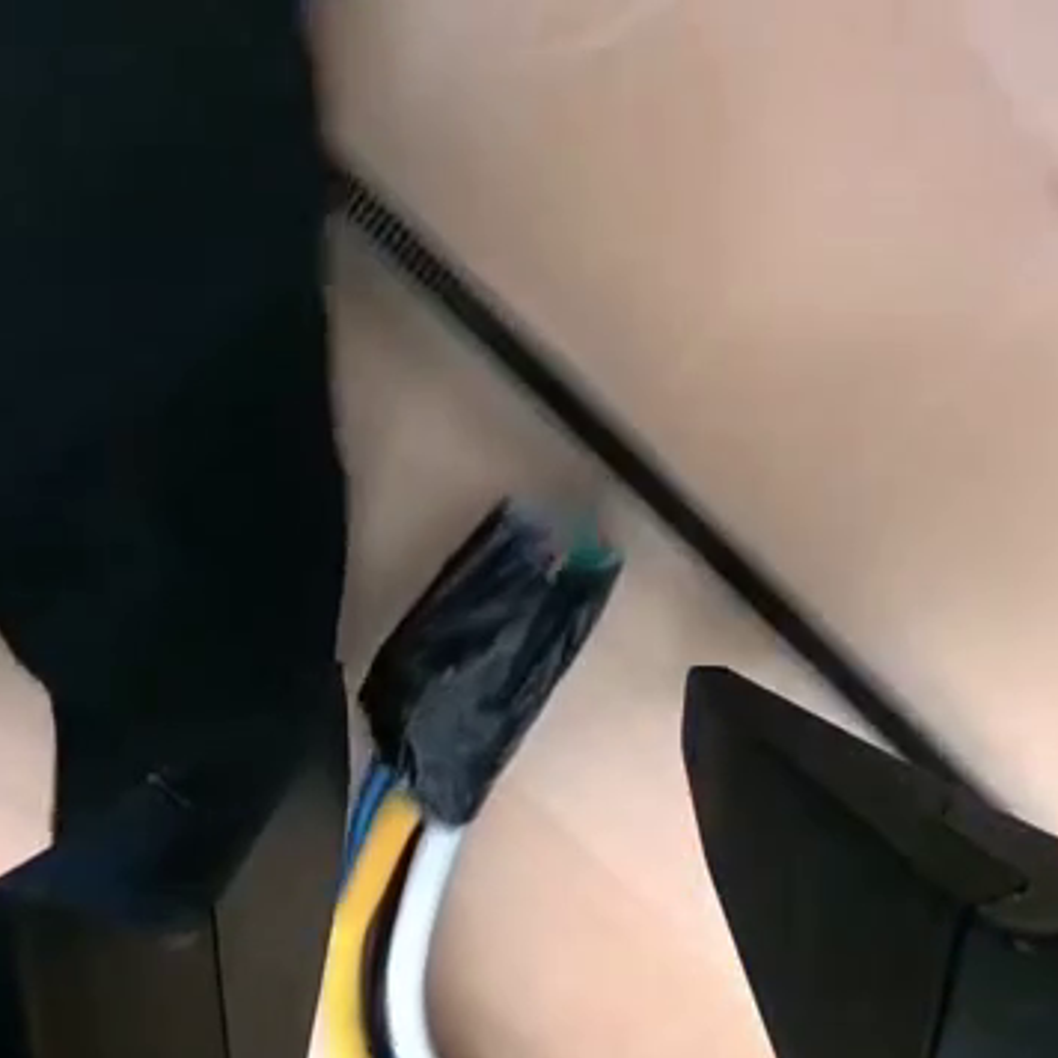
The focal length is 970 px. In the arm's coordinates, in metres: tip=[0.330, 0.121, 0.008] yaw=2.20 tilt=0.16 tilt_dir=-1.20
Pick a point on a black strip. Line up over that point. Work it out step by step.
Black strip: at (393, 236)
Spot straight below the gripper: (539, 711)
Gap right in the picture ≈ -0.015 m
Gap up in the picture ≈ 0.052 m
Picture right, in the arm's axes = (cos(yaw), sin(yaw)) = (cos(2.20), sin(2.20)) = (-0.589, 0.808)
Picture up, in the arm's axes = (-sin(yaw), cos(yaw)) = (-0.808, -0.589)
Move = gap right * picture right + gap up * picture up = -0.015 * (-0.589, 0.808) + 0.052 * (-0.808, -0.589) = (-0.033, -0.043) m
New position = tip + move = (0.330, 0.121) + (-0.033, -0.043) = (0.297, 0.078) m
Length of the move = sqrt((-0.033)^2 + (-0.043)^2) = 0.054 m
Lined up already (within 0.02 m)? 0.054 >= 0.02, so no
